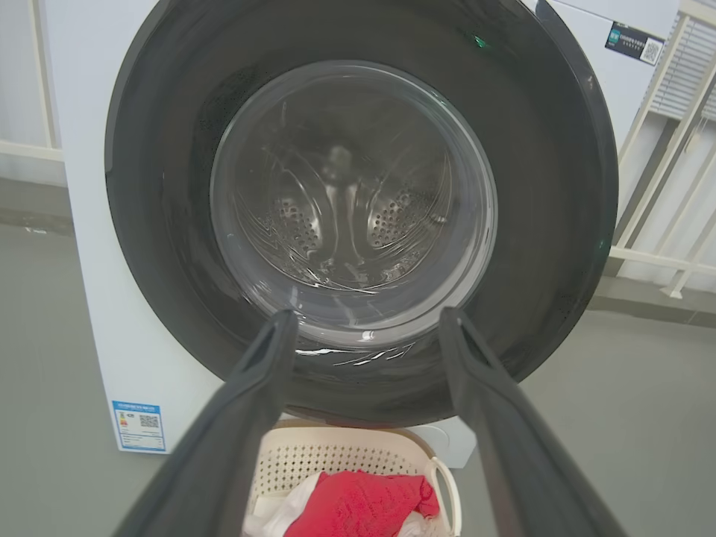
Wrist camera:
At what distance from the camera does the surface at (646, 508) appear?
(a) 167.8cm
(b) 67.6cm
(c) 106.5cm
(b)
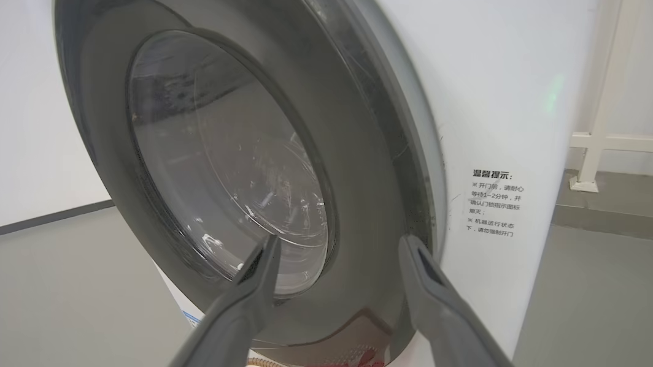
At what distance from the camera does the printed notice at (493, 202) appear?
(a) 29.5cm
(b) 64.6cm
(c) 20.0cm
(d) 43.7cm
(c)
